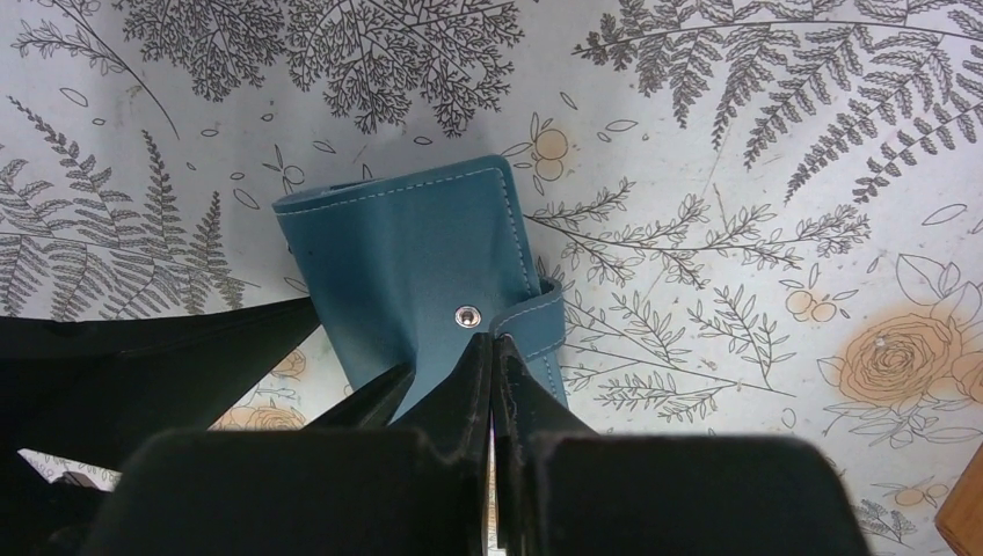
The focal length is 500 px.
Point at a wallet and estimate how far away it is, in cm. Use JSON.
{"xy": [407, 243], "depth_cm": 15.7}
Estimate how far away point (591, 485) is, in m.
0.03
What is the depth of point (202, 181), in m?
0.17
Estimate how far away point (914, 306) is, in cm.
17.5
